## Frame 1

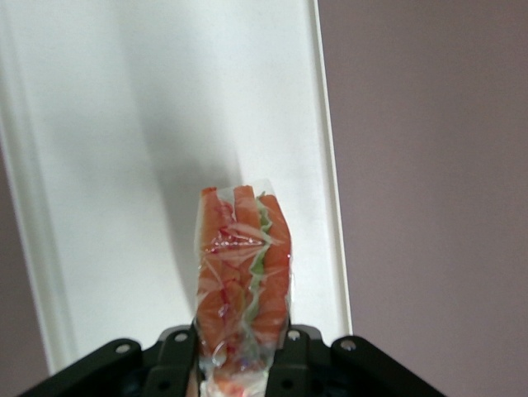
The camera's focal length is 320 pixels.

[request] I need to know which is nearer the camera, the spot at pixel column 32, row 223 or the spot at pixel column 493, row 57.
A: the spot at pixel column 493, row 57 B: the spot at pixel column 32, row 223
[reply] B
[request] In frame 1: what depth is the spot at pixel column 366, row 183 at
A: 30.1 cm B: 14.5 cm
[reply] A
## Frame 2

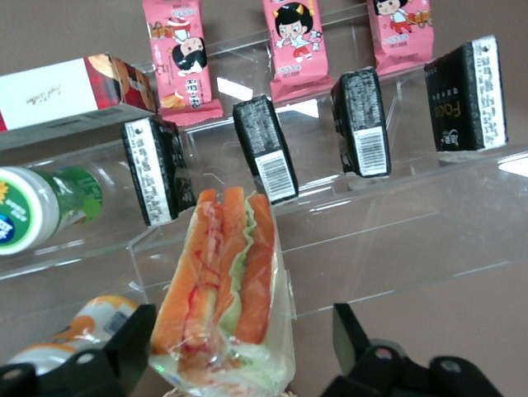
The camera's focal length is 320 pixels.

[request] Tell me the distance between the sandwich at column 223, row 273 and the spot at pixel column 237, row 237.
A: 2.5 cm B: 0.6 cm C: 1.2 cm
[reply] A
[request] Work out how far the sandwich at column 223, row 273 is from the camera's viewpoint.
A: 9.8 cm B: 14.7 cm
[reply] B
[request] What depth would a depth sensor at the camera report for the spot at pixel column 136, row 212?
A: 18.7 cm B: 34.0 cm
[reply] B
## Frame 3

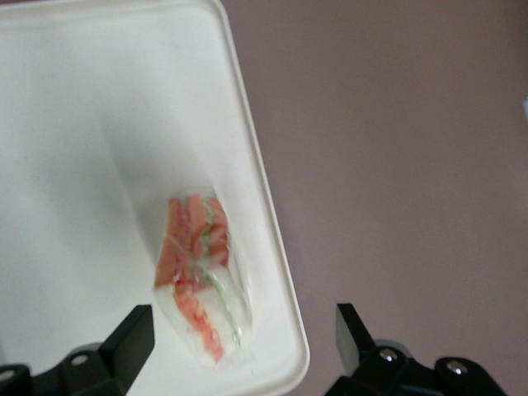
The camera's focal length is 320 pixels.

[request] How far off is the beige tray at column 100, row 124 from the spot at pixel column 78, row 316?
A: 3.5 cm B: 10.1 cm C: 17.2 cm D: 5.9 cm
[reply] C
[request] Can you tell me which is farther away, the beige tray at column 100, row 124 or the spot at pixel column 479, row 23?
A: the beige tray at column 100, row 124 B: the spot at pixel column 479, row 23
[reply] B
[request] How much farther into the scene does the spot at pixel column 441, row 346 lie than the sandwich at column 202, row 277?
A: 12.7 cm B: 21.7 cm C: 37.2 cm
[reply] A
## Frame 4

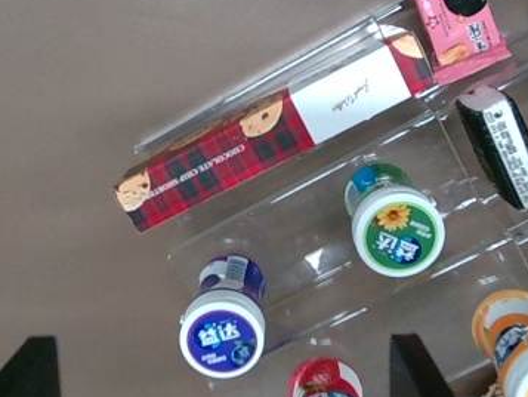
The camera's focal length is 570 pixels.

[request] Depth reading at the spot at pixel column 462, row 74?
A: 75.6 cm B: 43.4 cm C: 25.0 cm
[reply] B
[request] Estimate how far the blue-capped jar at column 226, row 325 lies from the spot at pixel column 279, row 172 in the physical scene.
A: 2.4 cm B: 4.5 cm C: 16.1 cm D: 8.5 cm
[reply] C
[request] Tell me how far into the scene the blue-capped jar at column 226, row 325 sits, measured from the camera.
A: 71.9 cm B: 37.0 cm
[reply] B
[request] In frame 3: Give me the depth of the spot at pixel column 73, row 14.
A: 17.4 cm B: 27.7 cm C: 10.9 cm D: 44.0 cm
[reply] B
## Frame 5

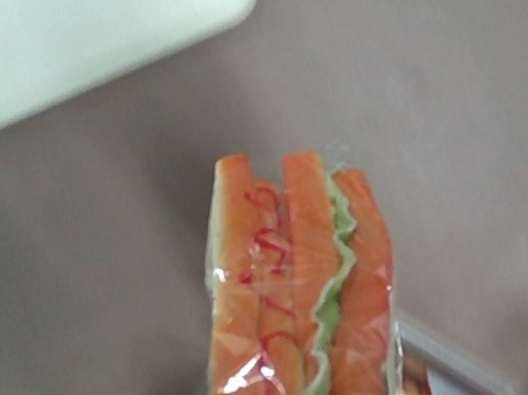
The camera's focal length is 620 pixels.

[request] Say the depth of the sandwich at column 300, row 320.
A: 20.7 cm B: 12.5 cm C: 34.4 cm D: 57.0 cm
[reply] B
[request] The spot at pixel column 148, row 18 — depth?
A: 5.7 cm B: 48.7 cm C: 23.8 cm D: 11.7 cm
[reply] B
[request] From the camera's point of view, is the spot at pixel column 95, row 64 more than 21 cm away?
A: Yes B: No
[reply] A
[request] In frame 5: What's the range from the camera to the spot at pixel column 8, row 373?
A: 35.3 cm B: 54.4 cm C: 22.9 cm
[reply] B
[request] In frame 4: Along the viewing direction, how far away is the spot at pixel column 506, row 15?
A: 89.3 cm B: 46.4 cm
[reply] B
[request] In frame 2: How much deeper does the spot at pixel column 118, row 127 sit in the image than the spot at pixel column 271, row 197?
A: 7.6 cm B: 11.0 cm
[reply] B
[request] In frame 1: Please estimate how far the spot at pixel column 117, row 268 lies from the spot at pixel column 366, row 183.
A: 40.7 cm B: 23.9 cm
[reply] B
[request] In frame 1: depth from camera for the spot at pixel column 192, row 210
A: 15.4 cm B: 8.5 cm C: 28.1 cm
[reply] C
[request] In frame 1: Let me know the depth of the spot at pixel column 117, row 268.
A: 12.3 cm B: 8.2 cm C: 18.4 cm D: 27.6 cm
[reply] D
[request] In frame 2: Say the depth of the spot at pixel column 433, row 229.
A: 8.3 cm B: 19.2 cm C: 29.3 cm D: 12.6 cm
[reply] C
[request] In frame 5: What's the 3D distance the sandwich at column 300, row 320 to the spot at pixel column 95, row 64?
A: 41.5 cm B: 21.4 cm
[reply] A
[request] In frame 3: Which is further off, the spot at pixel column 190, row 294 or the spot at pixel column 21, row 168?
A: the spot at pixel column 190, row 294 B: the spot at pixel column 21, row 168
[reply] B
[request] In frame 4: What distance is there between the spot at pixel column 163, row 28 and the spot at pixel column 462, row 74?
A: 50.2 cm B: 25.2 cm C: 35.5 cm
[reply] B
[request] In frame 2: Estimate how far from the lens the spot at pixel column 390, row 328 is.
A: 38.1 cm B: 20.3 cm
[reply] A
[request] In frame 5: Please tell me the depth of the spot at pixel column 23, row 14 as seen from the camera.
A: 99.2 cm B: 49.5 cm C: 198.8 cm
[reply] B
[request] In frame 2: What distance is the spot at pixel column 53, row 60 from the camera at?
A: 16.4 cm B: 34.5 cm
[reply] B
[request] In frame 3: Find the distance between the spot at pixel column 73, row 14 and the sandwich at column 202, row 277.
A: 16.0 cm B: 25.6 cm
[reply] B
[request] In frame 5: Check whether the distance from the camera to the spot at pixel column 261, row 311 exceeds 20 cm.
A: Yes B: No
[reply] B
